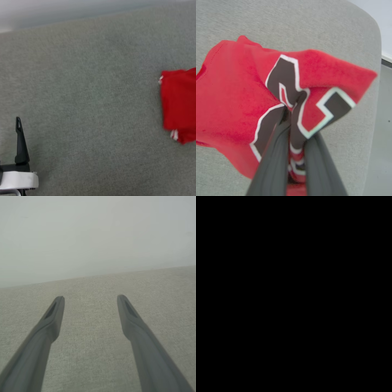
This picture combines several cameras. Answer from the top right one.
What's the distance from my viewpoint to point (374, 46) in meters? 0.330
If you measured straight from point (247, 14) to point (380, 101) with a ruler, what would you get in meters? 0.809
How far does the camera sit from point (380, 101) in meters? 0.769
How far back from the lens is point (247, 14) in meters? 0.246
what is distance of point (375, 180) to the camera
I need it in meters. 0.714
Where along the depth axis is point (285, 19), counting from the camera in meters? 0.265
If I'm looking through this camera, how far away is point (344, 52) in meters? 0.292
